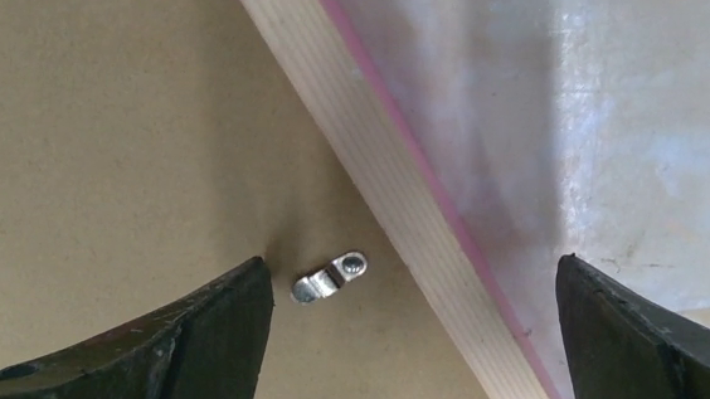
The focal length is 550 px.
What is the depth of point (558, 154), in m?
0.15
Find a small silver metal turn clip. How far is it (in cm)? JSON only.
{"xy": [329, 277], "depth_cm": 15.8}
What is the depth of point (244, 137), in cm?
14.4
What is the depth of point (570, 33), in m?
0.14
